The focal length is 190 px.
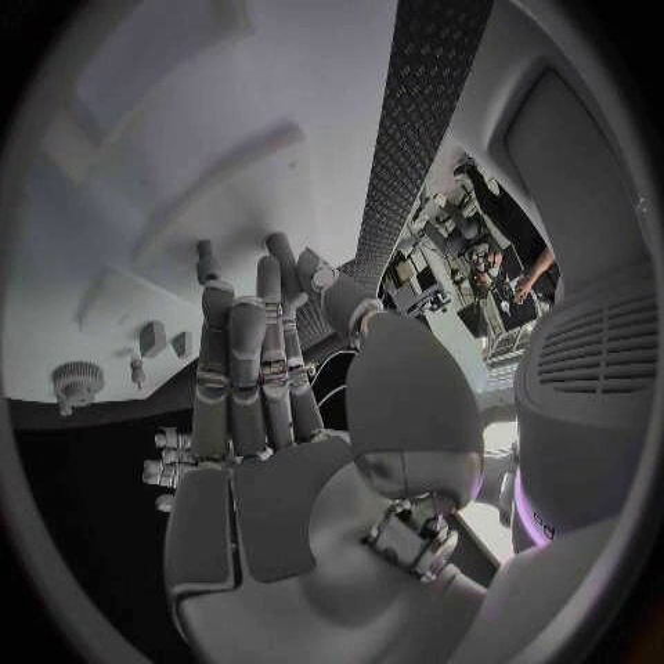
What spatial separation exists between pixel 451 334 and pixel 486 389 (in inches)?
48.78

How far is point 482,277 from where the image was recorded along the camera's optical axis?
7.163ft

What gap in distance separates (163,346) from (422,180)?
0.903 feet

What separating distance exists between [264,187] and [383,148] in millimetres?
91

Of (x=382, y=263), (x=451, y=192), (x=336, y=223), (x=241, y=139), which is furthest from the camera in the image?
(x=451, y=192)

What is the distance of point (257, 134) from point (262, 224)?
48mm

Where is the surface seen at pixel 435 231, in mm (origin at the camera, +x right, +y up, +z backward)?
(1492, 1088, -2158)

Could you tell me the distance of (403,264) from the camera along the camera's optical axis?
4.406ft

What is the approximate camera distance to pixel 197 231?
81 mm

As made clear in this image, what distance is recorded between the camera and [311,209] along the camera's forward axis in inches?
4.82

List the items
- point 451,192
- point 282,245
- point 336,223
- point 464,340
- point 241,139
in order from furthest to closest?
point 464,340 > point 451,192 > point 336,223 > point 282,245 > point 241,139

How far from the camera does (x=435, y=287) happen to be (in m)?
1.253

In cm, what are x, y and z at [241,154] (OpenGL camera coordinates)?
(-4.0, 6.5, -6.5)

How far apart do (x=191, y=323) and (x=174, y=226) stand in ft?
0.319

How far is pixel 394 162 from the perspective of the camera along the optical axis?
0.124 metres

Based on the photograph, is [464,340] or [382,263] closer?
[382,263]

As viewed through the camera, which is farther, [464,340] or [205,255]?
[464,340]

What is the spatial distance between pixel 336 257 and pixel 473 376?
4.225 metres

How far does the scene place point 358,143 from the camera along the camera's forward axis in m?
0.092

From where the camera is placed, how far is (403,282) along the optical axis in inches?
53.26

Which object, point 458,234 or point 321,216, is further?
point 458,234

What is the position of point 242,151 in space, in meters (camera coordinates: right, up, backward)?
(-0.039, 0.066, -0.065)

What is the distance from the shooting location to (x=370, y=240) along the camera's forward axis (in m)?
0.224
